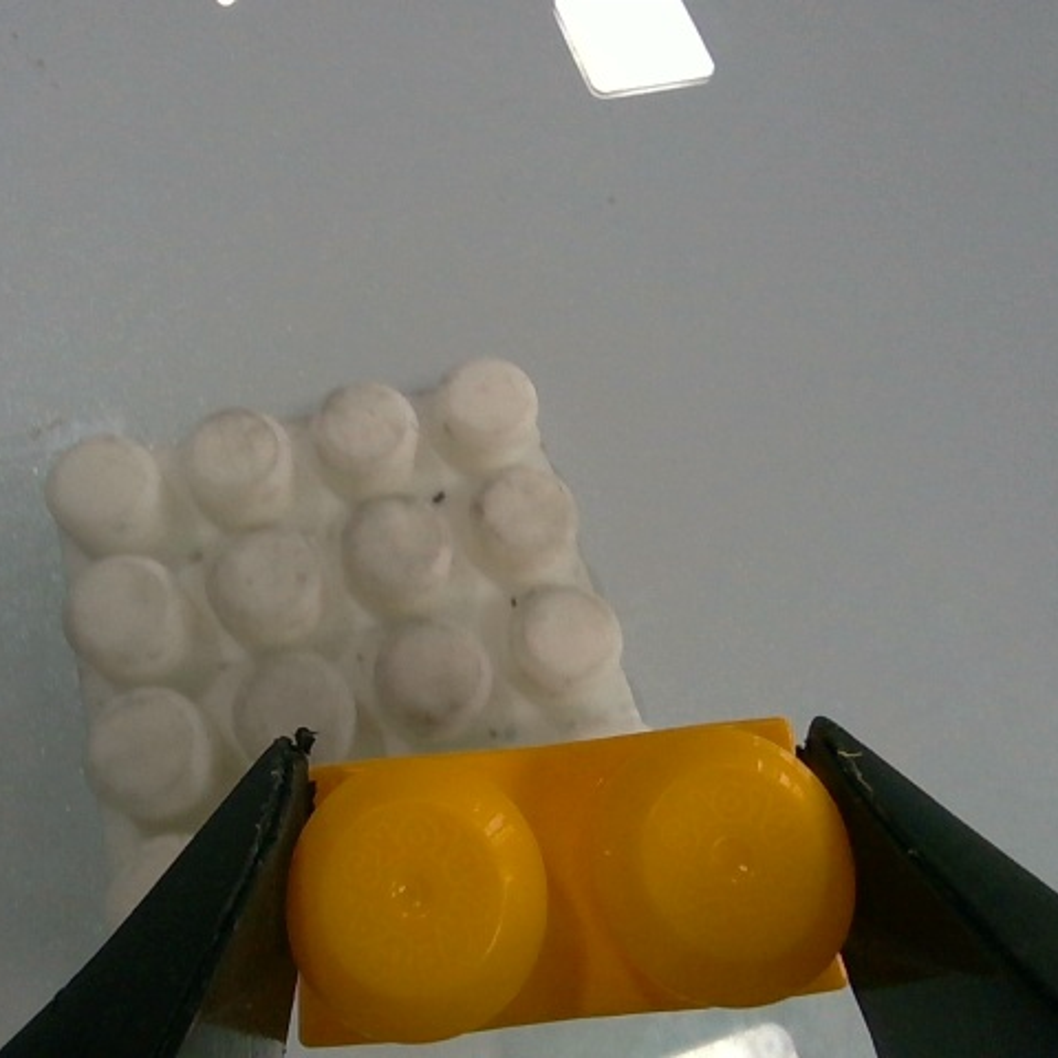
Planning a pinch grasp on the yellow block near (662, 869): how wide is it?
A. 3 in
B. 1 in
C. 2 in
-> B
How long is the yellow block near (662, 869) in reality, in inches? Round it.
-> 2 in
